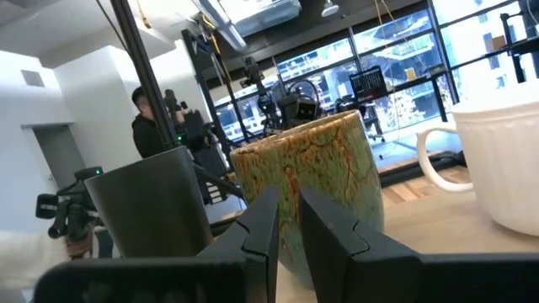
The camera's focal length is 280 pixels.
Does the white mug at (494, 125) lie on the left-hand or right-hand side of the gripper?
right
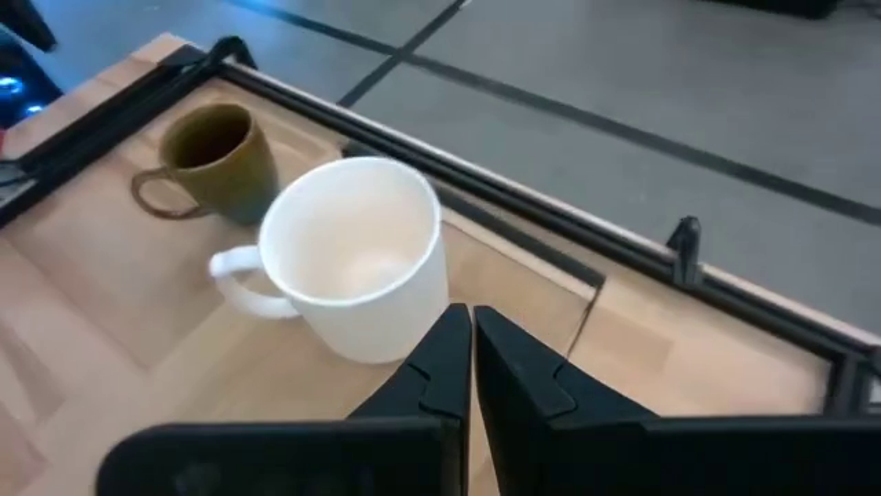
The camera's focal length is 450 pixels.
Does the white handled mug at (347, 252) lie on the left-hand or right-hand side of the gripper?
left
